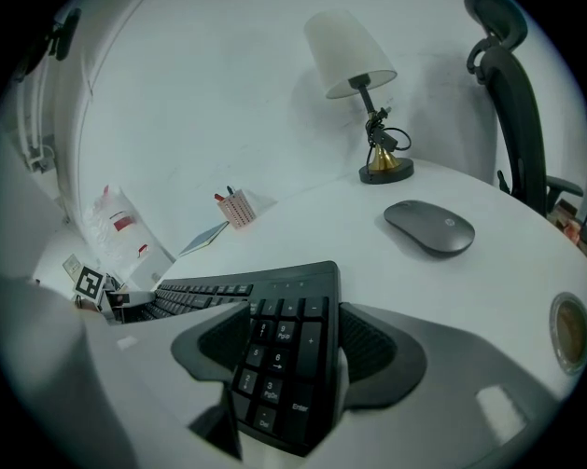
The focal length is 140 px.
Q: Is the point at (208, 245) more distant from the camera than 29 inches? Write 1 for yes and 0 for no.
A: 0
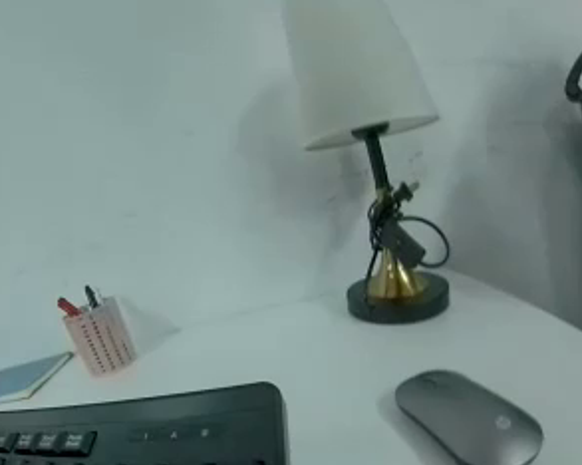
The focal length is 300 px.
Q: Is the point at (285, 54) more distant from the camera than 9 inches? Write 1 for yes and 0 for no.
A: 1
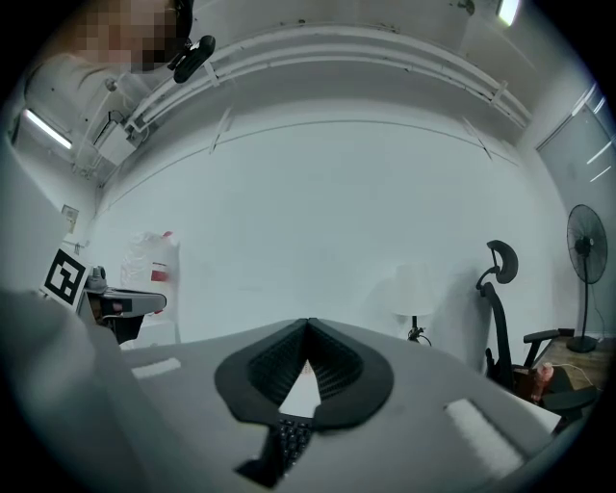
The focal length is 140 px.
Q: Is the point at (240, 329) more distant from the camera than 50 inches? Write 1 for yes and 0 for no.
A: 0
